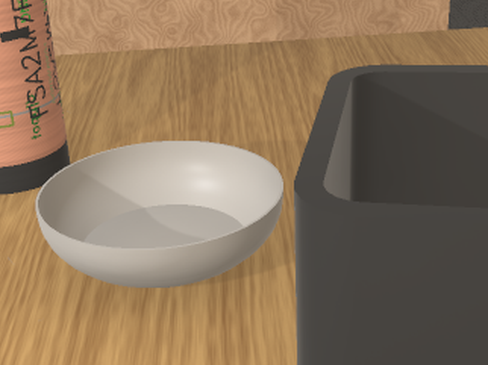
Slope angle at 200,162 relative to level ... 73°
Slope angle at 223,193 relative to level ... 45°
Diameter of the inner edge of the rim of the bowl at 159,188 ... 4 inches
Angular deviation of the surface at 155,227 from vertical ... 90°
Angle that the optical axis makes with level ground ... 25°
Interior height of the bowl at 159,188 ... 1 inch
